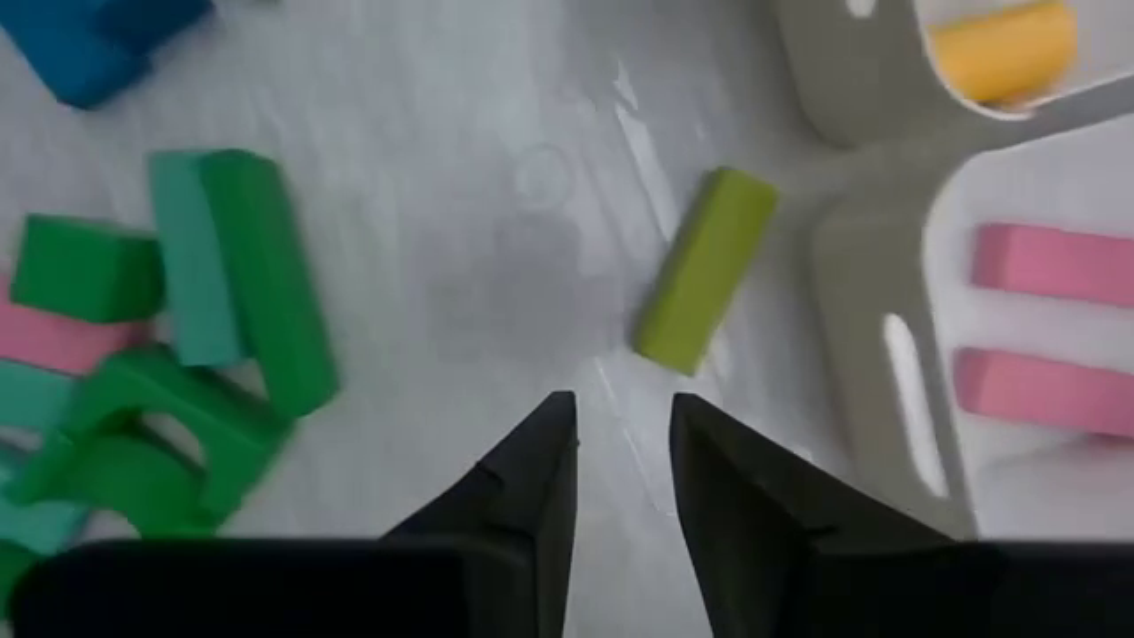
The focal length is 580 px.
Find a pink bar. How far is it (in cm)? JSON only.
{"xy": [1049, 263], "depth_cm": 21.4}
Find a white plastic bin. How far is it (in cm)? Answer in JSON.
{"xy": [1014, 479], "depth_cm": 22.2}
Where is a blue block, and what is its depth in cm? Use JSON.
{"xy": [84, 64], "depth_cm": 19.2}
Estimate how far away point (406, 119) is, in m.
0.22
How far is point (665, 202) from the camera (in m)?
0.22
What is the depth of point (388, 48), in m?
0.21
